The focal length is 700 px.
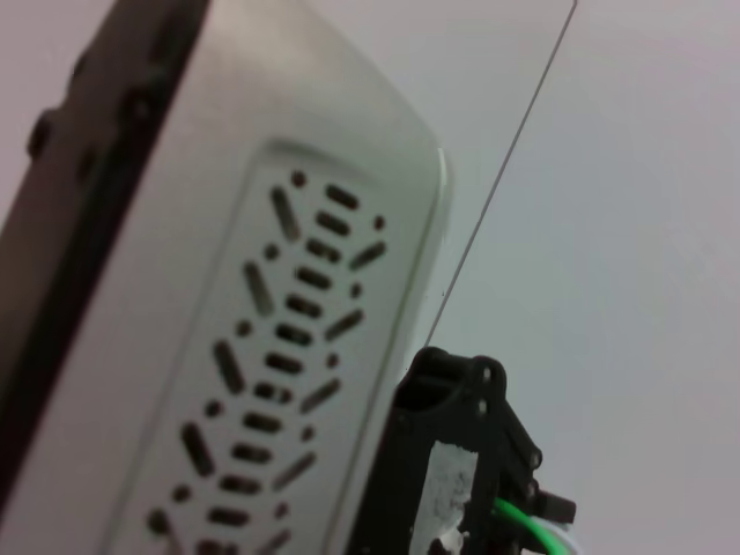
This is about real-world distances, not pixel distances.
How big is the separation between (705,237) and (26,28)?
1.467ft

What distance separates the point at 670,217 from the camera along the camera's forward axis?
48.1cm

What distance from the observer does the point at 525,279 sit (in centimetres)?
52.9

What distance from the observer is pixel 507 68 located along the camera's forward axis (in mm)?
551

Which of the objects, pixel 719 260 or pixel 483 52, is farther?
pixel 483 52

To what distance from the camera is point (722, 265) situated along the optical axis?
454mm

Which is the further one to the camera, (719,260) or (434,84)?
(434,84)

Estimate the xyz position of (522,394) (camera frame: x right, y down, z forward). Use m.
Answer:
(0.106, 0.085, 0.516)

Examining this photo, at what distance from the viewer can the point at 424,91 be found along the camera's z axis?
0.568 metres

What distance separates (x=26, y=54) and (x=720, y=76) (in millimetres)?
449

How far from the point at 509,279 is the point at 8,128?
0.351m

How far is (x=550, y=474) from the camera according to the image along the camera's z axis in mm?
491

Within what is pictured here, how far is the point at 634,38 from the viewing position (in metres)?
0.525

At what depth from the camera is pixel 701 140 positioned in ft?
1.577

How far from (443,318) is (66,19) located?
329mm

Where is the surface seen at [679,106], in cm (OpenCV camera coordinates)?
(21.1, -12.1, 49.4)

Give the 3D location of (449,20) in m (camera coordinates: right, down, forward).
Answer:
(0.058, -0.210, 0.571)

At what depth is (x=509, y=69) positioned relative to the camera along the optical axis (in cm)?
55.0

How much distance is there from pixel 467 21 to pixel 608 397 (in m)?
0.312

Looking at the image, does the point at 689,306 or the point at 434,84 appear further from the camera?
the point at 434,84
